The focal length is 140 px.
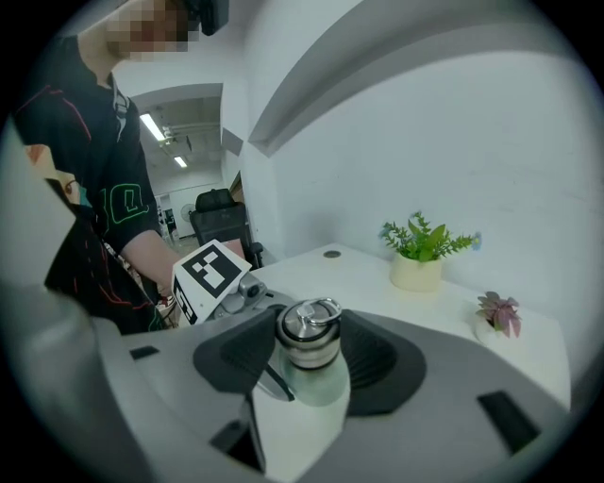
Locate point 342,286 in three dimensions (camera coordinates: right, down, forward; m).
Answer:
(0.087, 0.121, 0.352)

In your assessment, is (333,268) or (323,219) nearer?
(333,268)

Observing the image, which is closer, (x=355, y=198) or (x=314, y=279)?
(x=314, y=279)

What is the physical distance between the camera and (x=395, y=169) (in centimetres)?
34.7

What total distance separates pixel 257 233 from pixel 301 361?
3.765 feet

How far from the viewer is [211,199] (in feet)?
3.606

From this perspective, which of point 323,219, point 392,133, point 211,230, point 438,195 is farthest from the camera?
point 211,230

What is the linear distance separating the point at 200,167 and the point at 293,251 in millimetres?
3990

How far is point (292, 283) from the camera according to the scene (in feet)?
1.283

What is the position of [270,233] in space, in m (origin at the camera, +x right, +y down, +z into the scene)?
(-0.322, -0.048, 1.196)

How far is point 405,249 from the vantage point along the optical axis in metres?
0.307

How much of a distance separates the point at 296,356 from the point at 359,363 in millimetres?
51

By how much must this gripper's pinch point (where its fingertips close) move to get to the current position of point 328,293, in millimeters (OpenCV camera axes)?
(57, 80, 225)

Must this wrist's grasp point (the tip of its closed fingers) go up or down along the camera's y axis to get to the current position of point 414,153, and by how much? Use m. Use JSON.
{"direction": "up", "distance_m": 0.277}

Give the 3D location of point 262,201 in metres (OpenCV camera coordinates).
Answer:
(-0.365, -0.304, 1.102)

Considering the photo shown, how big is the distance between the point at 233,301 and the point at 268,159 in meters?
1.140

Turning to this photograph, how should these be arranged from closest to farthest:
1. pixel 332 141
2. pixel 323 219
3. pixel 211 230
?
1. pixel 332 141
2. pixel 323 219
3. pixel 211 230

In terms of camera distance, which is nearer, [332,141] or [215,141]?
[332,141]

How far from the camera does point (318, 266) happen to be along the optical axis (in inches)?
18.37

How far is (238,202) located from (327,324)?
1.370m

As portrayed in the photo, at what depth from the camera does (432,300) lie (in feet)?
0.788

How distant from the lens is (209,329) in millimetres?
63

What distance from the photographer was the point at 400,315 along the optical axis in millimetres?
231

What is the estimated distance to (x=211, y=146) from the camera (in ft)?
9.100

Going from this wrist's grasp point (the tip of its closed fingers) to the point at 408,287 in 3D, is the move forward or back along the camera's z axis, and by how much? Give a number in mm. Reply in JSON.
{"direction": "forward", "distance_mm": 180}

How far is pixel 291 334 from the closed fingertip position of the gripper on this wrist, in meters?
0.024

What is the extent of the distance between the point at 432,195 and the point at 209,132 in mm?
4125
